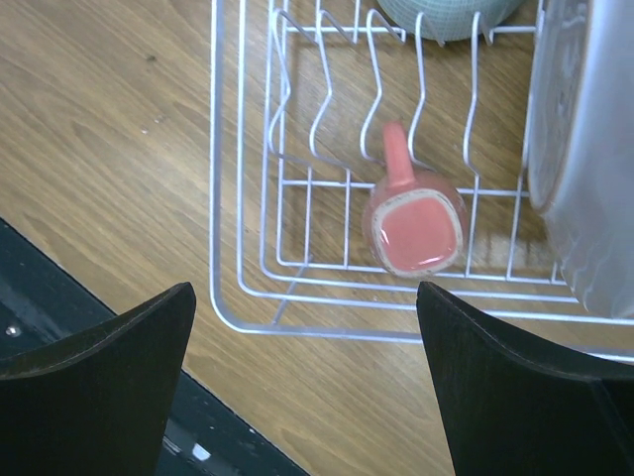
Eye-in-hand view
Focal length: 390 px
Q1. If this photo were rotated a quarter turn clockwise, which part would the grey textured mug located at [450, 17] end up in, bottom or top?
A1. bottom

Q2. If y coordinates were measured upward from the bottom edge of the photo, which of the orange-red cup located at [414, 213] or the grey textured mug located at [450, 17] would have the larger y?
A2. the grey textured mug

